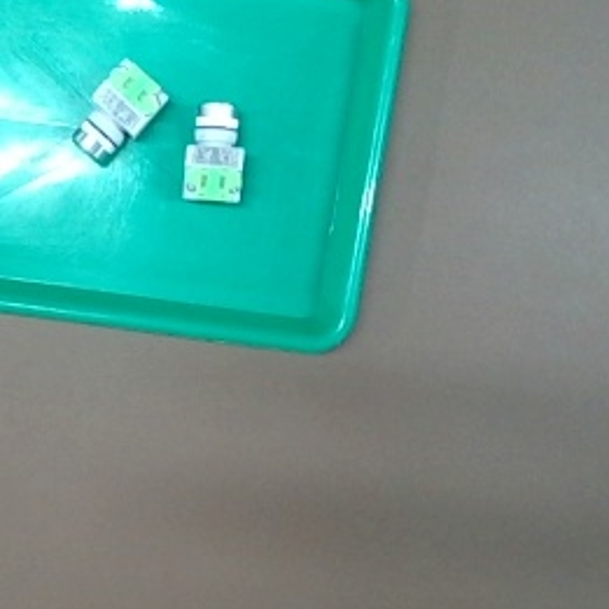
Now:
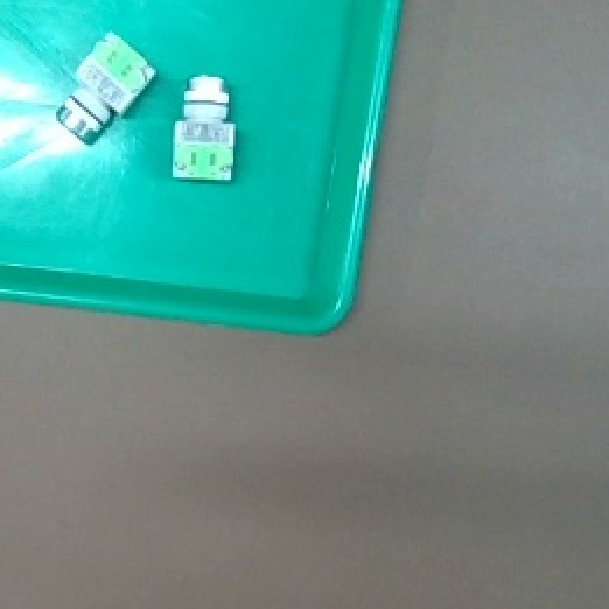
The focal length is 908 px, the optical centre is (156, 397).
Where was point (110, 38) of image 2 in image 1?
[126, 65]
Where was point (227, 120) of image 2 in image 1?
[236, 144]
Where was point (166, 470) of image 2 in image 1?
[171, 482]
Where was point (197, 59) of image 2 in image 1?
[208, 86]
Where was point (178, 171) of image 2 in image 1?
[188, 193]
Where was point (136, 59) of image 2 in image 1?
[150, 85]
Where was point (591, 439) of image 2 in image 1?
[584, 460]
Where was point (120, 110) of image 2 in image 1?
[133, 134]
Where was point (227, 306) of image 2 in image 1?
[233, 324]
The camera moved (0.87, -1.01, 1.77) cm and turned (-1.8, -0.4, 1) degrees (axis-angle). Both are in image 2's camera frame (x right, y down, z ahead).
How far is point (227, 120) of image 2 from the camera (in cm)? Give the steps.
Same point in image 1: (236, 144)
Lens distortion: small
Without the rotation = (236, 144) rotated by (1.8, 0.4, -1) degrees = (238, 111)
Disparity in x = 238 - 227 = 11 px
Pixels from centre = 238 - 156 = 82 px
Depth = (focal length × move right - pixels from centre × move ahead) / disparity = (908 × 0.87 - 82 × 1.77) / 11 = (789.96 - 145.14) / 11 = 644.82 / 11 = 58.6 cm
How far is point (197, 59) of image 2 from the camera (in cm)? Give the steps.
Same point in image 1: (208, 86)
Lens distortion: small
Without the rotation = (208, 86) rotated by (1.8, 0.4, -1) degrees = (209, 53)
Disparity in x = 209 - 197 = 12 px
Pixels from centre = 209 - 156 = 53 px
Depth = (focal length × move right - pixels from centre × move ahead) / disparity = (908 × 0.87 - 53 × 1.77) / 12 = (789.96 - 93.81) / 12 = 696.15 / 12 = 58.0 cm
